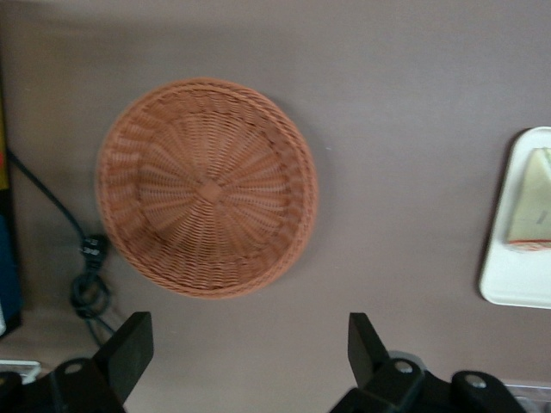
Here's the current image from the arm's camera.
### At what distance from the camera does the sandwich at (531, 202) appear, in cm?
46.2 centimeters.

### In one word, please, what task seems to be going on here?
Grasping

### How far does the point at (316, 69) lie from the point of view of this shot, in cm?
44.8 centimeters.

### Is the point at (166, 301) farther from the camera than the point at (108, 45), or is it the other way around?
The point at (166, 301).

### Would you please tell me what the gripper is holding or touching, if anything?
The gripper does not appear to be holding or touching anything.

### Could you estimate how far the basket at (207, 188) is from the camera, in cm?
47.4 centimeters.

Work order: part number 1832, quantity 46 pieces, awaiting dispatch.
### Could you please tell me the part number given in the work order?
Part number 1832

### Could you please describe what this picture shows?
A round reddish-brown woven basket sits on a plain greyish surface, with a pale wedge-shaped item on a white tray at the right, a black cable at the left, and black gripper fingers at the bottom.

